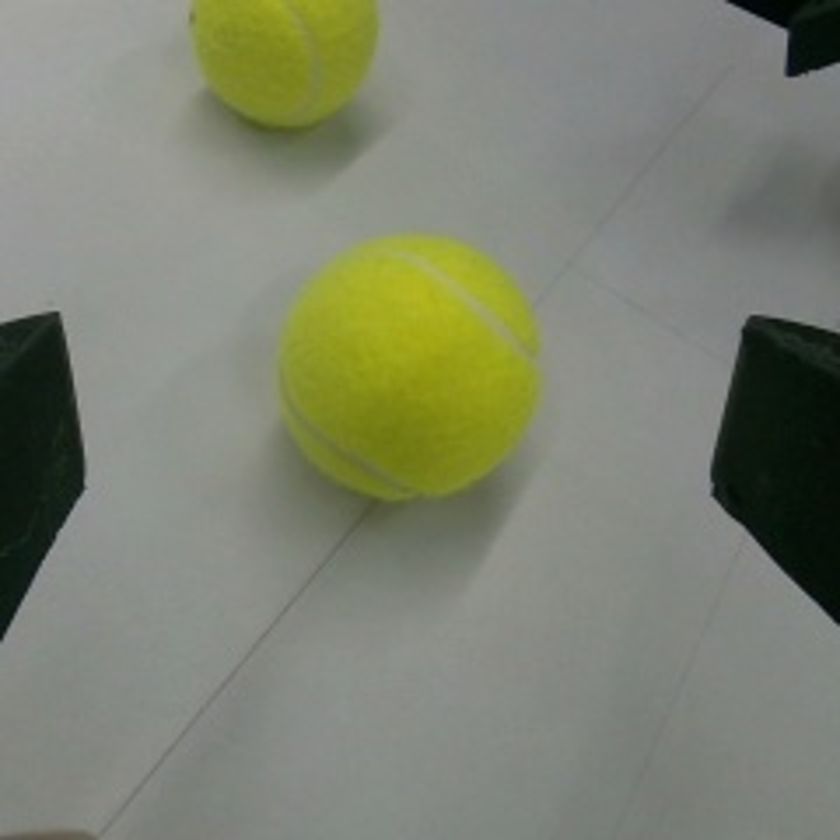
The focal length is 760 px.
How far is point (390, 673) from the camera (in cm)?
18.5
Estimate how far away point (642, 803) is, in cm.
17.8
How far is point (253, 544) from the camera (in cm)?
19.7
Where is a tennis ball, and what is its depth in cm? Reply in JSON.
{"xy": [407, 341], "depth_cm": 16.5}
